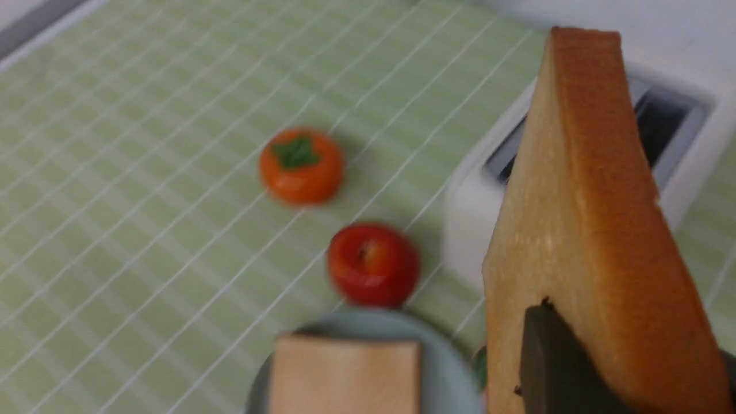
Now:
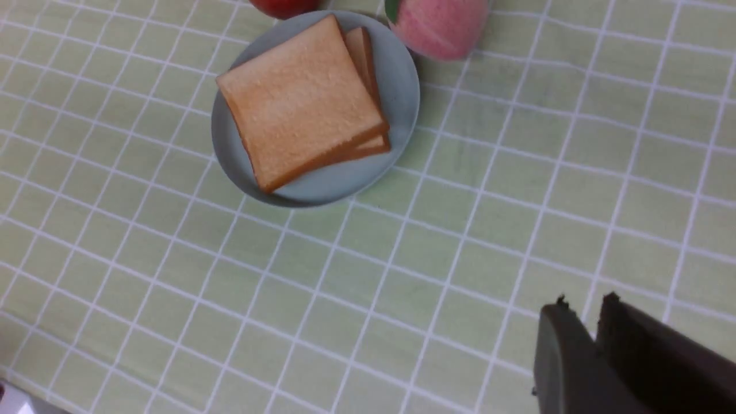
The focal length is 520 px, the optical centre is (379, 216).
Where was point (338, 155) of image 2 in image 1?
out of view
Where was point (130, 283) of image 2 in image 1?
out of view
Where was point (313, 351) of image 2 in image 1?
out of view
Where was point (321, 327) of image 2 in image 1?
out of view
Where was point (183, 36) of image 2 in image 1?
[256, 258]
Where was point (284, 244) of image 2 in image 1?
out of view
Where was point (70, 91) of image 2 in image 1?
[121, 263]
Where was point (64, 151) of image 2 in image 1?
[88, 332]
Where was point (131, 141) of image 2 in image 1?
[161, 357]
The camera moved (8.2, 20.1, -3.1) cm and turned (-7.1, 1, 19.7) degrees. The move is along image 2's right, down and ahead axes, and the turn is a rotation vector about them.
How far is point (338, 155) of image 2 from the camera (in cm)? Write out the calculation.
Match in image 1: out of view, so can't triangulate
Depth by eye ≈ 41.8 cm
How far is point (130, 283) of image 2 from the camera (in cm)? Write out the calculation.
Match in image 1: out of view, so can't triangulate
Depth by eye ≈ 46.6 cm
